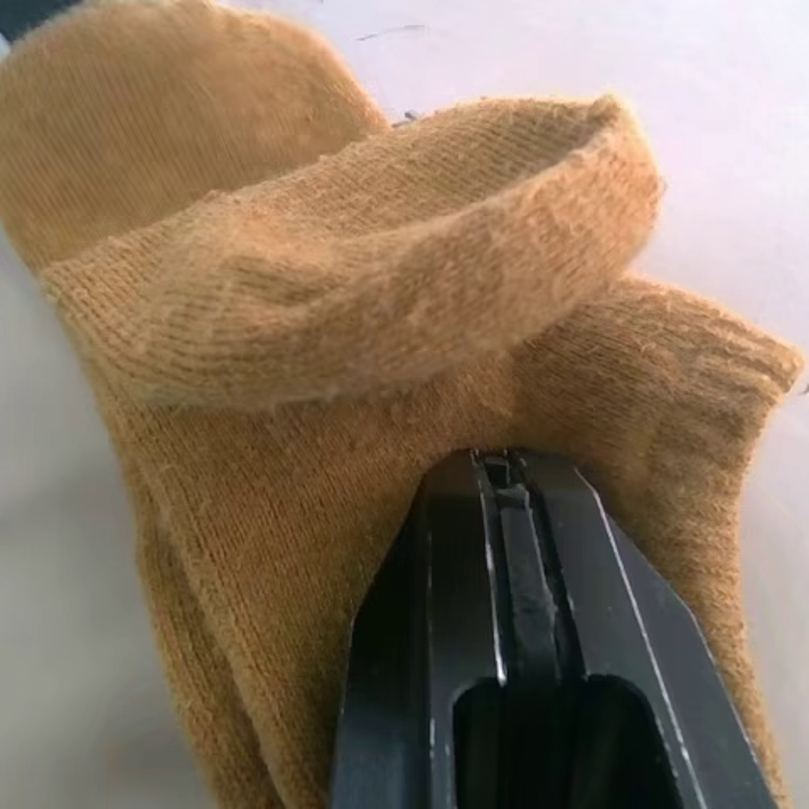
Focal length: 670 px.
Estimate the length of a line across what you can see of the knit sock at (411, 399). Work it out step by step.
Real span ≈ 8.9 cm
Edge pixels: (100, 408), (787, 389)
Apparent span = sqrt((787 - 100)^2 + (408 - 389)^2) = 687 px
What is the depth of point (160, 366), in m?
0.073
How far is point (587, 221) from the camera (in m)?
0.068
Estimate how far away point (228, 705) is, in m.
0.075
